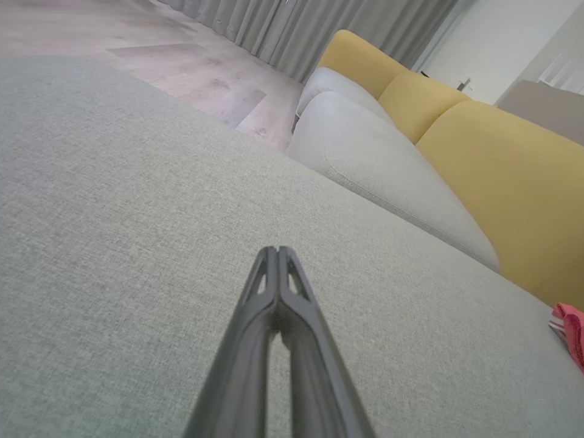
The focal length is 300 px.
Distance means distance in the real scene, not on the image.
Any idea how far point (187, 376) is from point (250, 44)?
About 3738 millimeters.
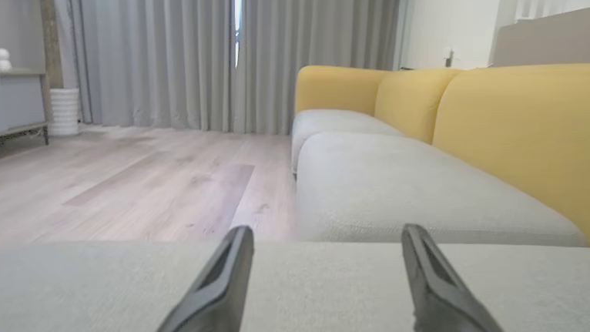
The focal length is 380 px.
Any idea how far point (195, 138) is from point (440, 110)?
About 2210 millimeters.
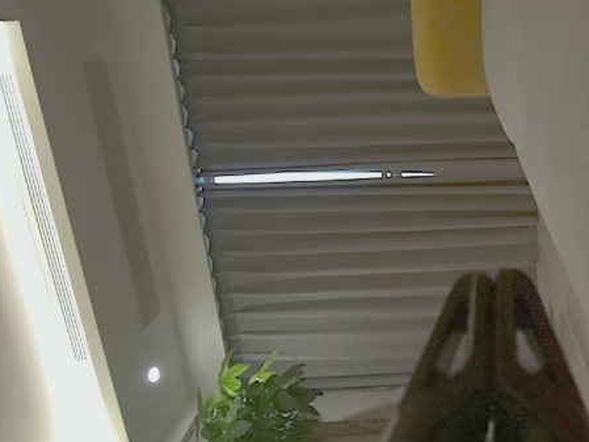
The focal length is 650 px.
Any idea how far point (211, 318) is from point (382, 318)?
About 1064 millimeters.
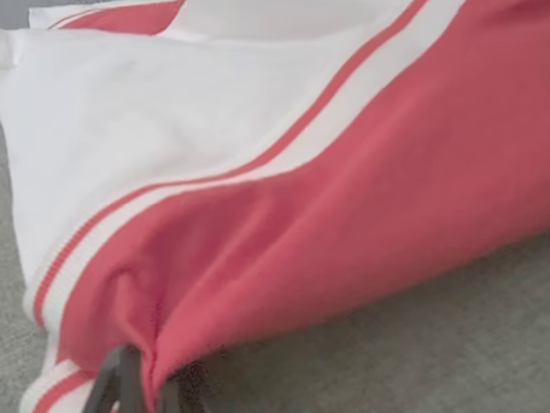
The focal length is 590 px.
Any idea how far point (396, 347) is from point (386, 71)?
About 76 millimeters.
